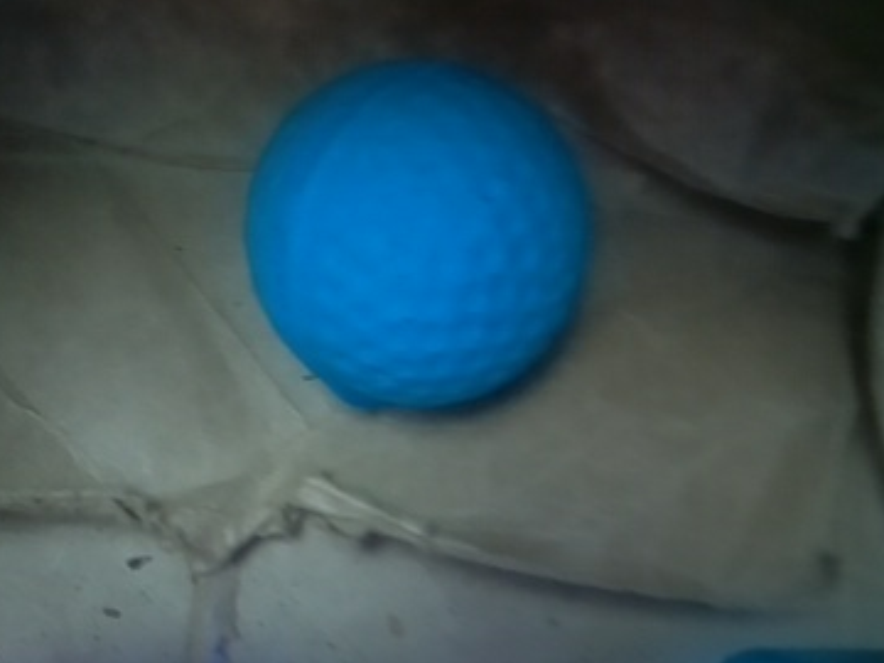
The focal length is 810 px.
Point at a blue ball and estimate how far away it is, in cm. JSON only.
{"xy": [416, 227], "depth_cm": 8.9}
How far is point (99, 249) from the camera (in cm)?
12.0
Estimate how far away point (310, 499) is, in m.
0.114
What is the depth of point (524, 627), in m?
0.109
